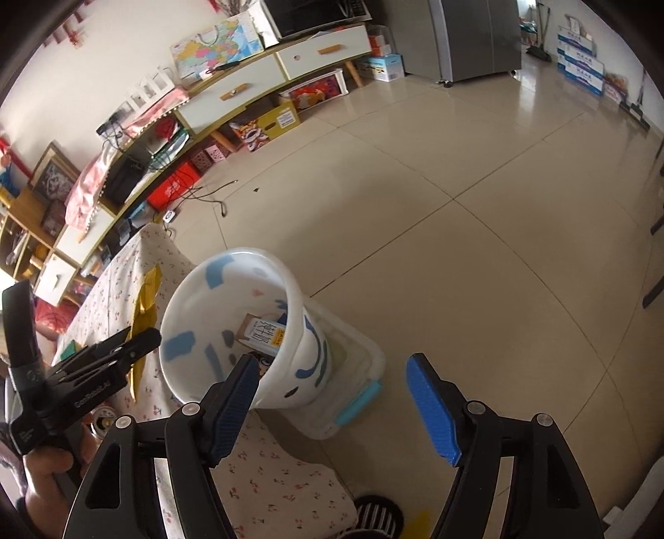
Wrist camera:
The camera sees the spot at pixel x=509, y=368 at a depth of 0.40 m.
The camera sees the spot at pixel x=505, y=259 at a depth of 0.48 m.
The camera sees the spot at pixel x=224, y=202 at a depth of 0.86 m.
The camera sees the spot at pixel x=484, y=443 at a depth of 0.05 m.
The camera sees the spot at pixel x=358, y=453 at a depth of 0.41 m.
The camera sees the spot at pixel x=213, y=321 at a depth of 0.34 m.
